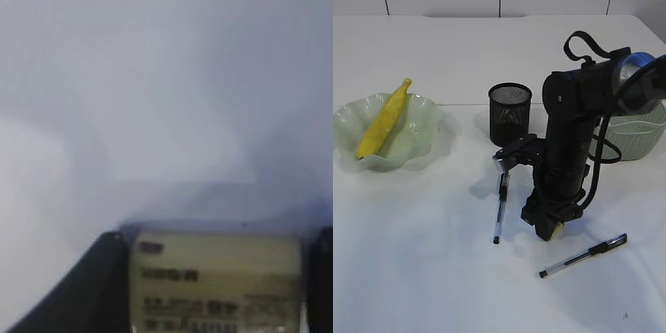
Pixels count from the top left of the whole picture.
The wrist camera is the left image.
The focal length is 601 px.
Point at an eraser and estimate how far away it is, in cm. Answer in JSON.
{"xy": [216, 312], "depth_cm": 11.0}
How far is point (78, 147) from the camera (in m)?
0.114
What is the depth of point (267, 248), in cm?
11.3
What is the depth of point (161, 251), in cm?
11.1
